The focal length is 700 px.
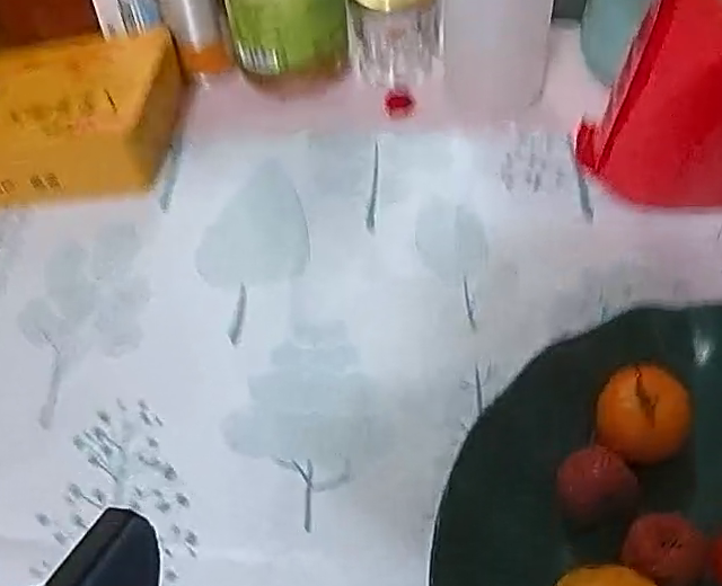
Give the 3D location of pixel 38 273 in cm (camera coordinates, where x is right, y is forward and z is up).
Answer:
(-18.1, 35.9, 1.2)

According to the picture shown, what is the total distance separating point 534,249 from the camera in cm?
34.2

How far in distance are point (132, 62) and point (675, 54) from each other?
0.983 ft

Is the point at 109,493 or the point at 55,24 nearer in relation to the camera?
the point at 109,493

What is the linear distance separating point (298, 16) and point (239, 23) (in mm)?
37

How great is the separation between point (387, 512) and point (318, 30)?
10.71 inches

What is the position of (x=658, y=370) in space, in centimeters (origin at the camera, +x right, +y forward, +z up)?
(11.9, 25.9, -3.1)

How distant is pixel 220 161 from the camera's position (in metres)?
0.396

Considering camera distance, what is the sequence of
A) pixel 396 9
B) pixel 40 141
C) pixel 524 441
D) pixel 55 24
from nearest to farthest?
pixel 524 441, pixel 40 141, pixel 396 9, pixel 55 24

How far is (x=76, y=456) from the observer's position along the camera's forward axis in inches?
11.60

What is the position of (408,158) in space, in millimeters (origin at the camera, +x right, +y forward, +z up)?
(26, 385, 76)

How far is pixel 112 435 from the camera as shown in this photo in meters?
0.300

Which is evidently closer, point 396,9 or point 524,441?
point 524,441

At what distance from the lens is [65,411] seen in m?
0.308

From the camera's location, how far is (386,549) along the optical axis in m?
0.262

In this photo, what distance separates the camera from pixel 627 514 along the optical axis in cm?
24.8

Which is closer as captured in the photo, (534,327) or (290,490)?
(290,490)

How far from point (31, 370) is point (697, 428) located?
31.9cm

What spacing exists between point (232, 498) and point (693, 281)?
24.5 cm

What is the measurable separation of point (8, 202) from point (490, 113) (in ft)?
0.980

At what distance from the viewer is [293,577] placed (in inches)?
10.16

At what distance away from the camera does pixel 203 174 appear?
0.390 metres

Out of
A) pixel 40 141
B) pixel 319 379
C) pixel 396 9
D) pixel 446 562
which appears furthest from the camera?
pixel 396 9
